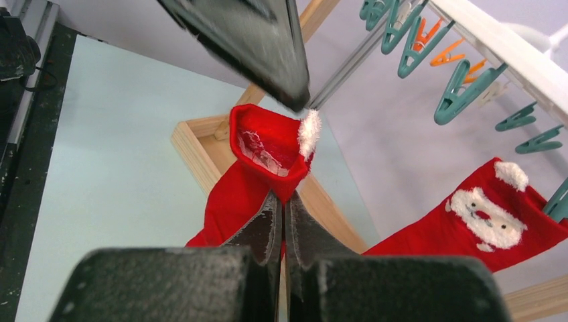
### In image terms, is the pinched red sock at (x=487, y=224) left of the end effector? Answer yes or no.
No

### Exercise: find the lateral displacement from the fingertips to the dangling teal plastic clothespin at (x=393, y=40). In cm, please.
Right 12.2 cm

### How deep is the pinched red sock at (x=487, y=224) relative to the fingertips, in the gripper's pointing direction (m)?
0.032 m

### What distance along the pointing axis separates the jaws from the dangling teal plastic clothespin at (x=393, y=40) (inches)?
8.9 in

